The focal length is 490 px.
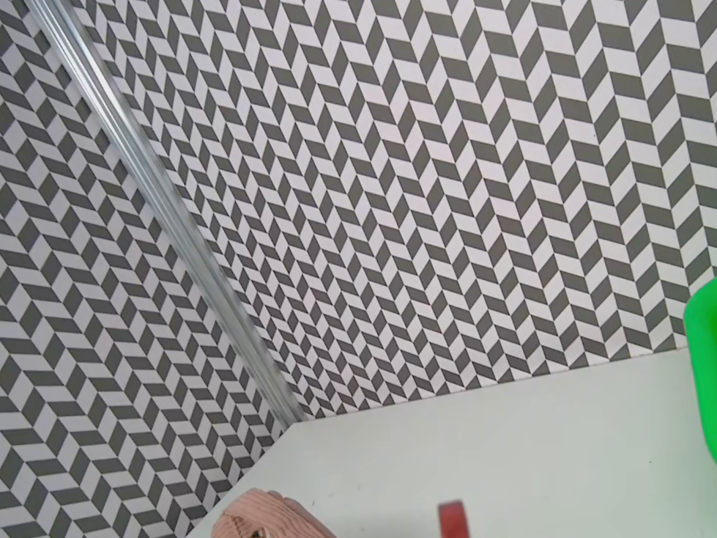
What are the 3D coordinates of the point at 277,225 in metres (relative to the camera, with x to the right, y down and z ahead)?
(-0.100, -0.049, 0.686)

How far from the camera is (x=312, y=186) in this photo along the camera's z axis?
0.633 meters

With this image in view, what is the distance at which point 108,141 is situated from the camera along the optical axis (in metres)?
0.721

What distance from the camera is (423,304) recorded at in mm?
613

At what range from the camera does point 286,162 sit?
0.639 m

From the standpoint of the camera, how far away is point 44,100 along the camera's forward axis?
0.674 m

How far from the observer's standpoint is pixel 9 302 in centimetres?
58.9

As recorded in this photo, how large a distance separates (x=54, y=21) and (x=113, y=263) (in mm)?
277

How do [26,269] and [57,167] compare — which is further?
[57,167]

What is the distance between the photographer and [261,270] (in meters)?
0.731

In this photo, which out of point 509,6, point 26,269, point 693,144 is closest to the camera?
point 693,144

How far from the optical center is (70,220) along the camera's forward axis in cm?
65.9

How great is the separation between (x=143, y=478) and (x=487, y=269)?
49.2 centimetres

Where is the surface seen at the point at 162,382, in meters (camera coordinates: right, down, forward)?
(-0.256, 0.148, 0.685)

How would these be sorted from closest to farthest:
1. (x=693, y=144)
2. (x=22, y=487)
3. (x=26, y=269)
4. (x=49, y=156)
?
1. (x=693, y=144)
2. (x=22, y=487)
3. (x=26, y=269)
4. (x=49, y=156)

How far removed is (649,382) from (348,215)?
1.244ft

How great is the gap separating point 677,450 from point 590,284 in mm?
196

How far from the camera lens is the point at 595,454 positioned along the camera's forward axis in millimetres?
381

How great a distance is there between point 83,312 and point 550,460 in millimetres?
561

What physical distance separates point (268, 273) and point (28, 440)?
32.9cm

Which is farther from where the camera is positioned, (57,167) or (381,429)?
(57,167)

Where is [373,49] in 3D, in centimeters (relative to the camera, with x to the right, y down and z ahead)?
(2.2, -20.4, 53.7)
